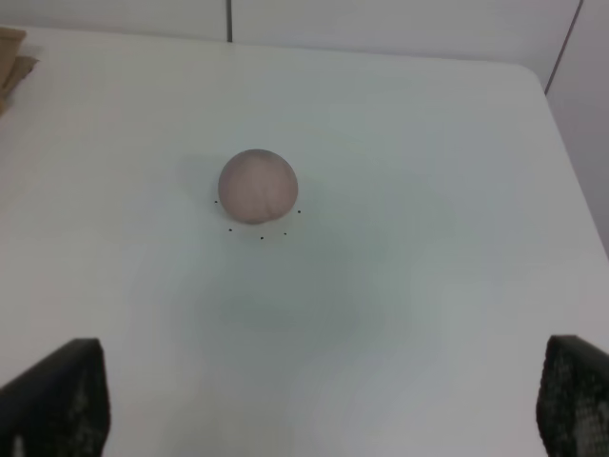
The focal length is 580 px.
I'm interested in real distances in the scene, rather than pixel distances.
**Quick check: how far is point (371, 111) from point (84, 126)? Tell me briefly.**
~11.6 inches

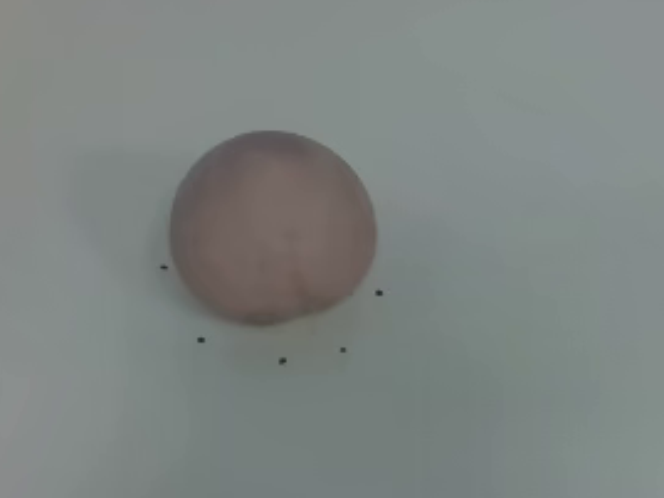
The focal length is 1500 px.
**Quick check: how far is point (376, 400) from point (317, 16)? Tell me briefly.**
~8.1 inches

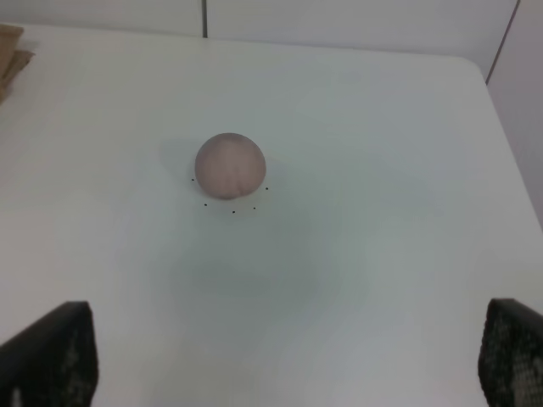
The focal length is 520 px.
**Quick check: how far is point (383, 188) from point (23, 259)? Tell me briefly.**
~13.5 inches

